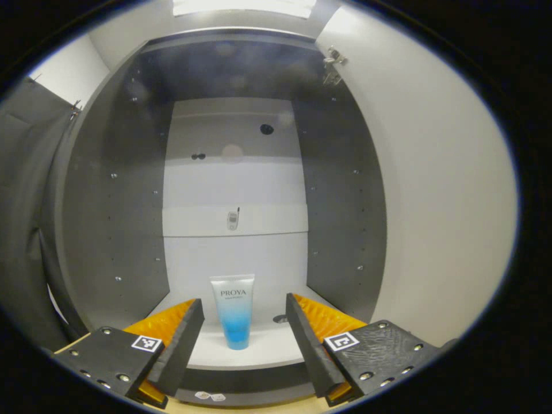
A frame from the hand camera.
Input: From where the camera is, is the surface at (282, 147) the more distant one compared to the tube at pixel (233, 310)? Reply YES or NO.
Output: YES
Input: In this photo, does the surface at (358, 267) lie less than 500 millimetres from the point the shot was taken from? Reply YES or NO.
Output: YES
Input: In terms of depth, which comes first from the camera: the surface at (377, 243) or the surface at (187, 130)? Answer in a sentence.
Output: Between the surface at (377, 243) and the surface at (187, 130), the lens is nearest to the surface at (377, 243).
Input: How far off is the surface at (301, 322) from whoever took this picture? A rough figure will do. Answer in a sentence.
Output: In this image, the depth of the surface at (301, 322) is roughly 98 millimetres.
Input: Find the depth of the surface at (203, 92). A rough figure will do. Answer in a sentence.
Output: Along the camera's viewing axis, the surface at (203, 92) is 429 millimetres out.
